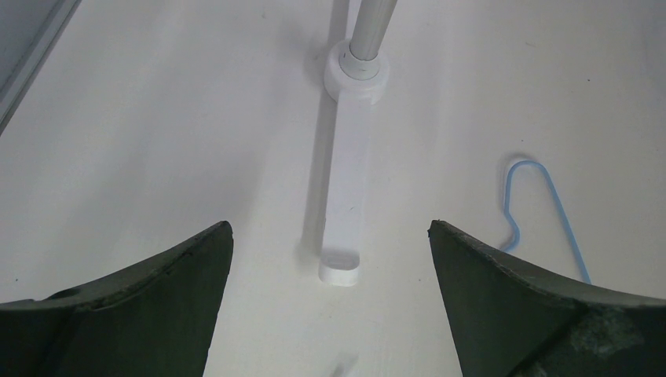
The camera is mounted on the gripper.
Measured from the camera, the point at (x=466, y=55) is 0.337 metres away.
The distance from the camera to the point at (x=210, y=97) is 0.306 metres.
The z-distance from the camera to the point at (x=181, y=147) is 0.290 metres.
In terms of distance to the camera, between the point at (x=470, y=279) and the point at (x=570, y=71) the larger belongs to the point at (x=570, y=71).
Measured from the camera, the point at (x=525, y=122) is 0.317 metres away.
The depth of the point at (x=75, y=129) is 0.290 metres.
